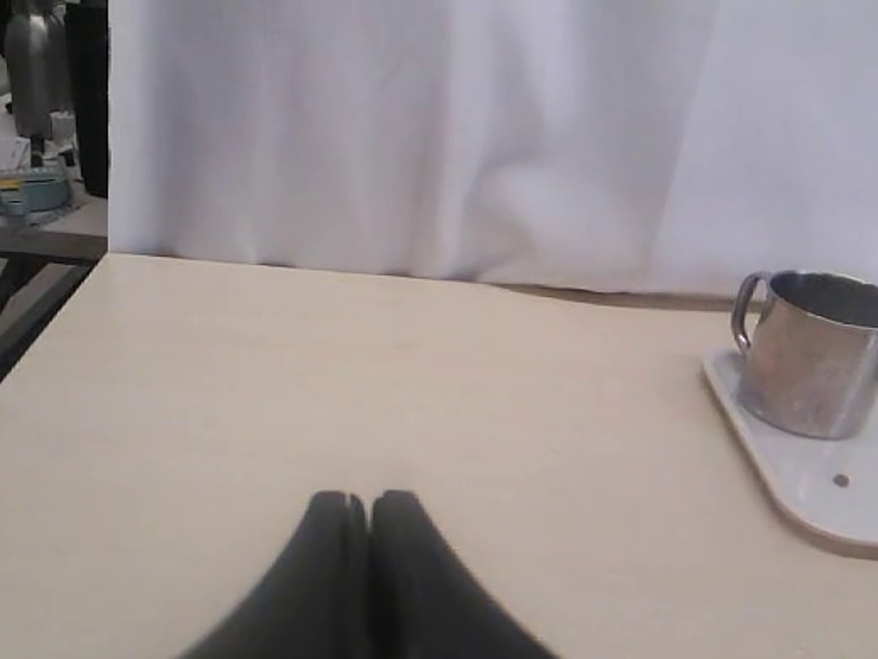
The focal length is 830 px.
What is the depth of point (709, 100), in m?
0.613
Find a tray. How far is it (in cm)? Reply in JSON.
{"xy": [848, 489], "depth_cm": 49.4}
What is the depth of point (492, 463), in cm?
49.1
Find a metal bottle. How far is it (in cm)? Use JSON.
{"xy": [34, 49], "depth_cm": 99.5}
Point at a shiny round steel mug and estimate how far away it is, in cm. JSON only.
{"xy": [819, 350], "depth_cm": 49.7}
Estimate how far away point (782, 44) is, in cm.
59.2
